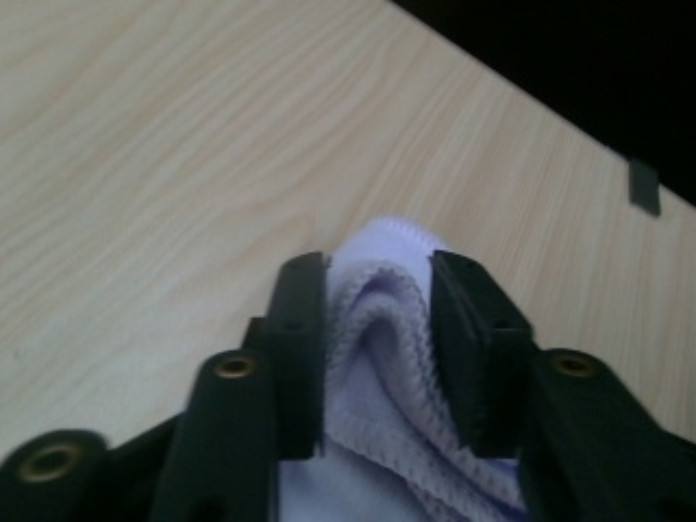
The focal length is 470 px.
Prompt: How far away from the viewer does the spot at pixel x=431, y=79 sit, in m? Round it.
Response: Approx. 0.29 metres

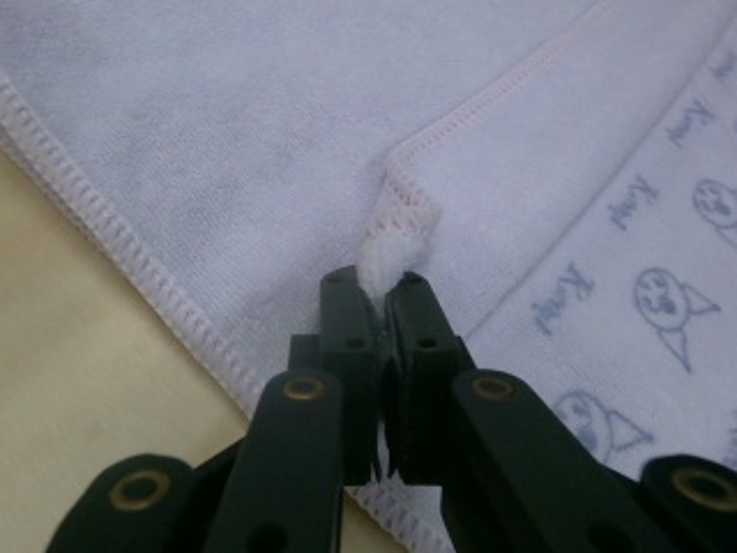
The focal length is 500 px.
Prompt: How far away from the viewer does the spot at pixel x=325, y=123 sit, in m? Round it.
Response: Approx. 0.15 metres

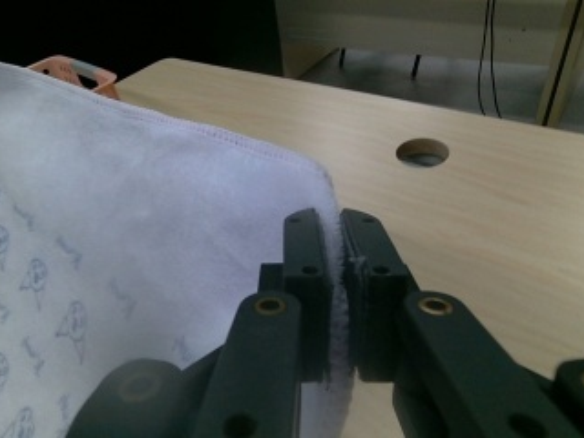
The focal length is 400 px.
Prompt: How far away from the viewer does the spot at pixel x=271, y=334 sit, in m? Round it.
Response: Approx. 0.06 metres

